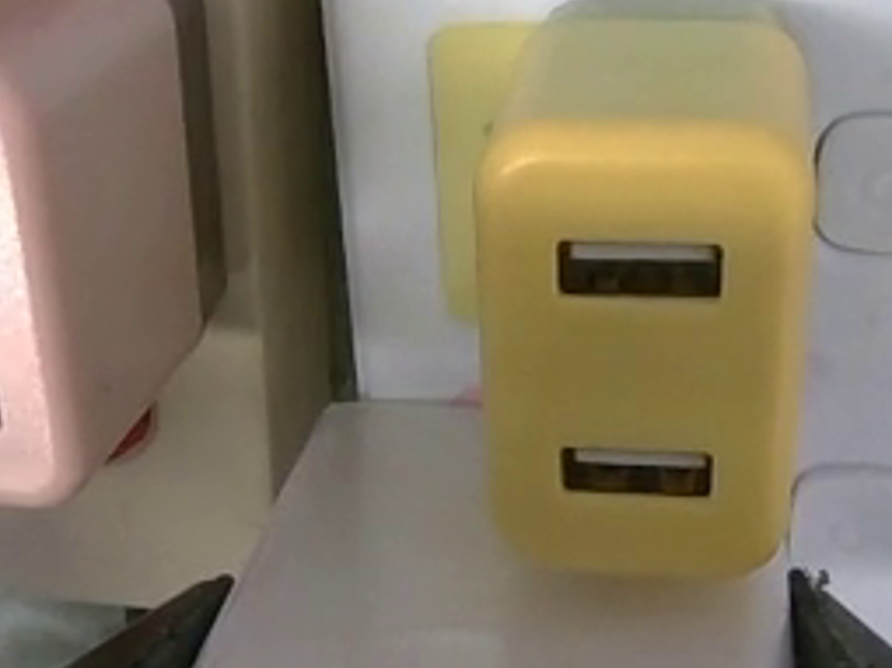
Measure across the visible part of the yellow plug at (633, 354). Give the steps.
Real span ≈ 5.1 cm
Endpoints: (633, 12), (633, 575)
Apparent span = 575 − 12 = 563 px
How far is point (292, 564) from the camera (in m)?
0.134
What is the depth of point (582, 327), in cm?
10.8
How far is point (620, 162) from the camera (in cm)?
10.2
